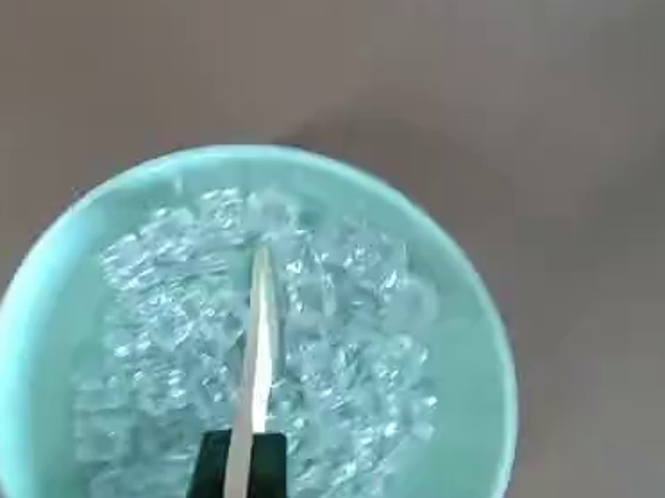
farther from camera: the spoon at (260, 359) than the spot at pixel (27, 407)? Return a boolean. False
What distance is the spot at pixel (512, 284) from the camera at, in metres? 0.353 m
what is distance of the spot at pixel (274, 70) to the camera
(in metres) 0.339 m
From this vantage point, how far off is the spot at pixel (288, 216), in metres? 0.292 m
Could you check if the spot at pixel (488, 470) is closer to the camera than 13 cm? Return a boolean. False
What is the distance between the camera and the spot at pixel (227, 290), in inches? 12.0 in
